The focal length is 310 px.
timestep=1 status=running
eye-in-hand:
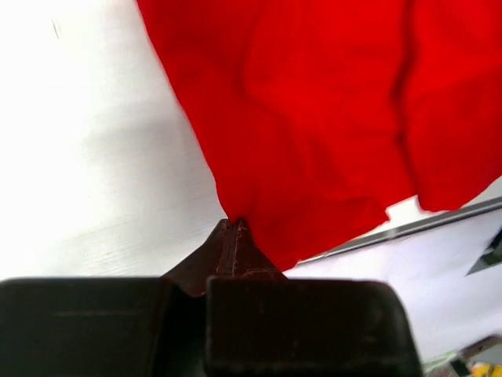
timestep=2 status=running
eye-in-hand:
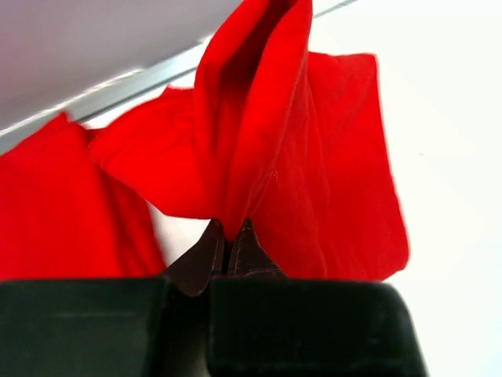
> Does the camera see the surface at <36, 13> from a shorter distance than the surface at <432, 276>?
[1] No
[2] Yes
2
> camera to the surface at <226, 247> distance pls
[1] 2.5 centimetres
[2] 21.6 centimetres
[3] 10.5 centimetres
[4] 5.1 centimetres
3
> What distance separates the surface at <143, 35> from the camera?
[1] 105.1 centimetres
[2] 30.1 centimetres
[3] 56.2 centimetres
2
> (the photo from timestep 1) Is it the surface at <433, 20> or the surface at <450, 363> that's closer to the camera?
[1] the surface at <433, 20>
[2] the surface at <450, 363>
1
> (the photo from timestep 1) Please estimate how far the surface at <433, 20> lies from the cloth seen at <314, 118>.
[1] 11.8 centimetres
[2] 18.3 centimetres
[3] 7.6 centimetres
3
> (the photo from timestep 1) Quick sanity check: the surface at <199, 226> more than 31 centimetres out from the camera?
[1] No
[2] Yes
1
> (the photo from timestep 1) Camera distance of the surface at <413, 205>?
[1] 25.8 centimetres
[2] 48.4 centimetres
1
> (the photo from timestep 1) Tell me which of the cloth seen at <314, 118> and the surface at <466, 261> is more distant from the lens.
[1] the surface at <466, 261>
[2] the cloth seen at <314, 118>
1
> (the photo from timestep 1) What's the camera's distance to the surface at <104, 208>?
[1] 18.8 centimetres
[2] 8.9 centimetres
1
